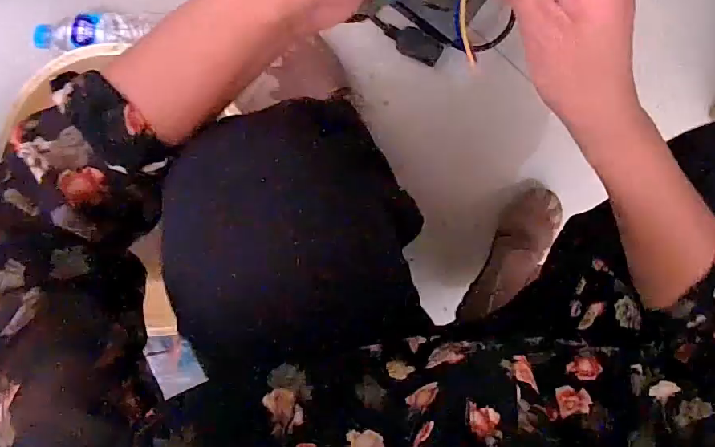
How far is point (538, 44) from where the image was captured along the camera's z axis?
0.739 feet

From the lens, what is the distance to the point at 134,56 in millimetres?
216

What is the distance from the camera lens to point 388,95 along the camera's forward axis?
66.6 centimetres

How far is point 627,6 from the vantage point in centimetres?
20.5

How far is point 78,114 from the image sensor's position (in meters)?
0.22

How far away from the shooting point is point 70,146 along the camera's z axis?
0.22 metres
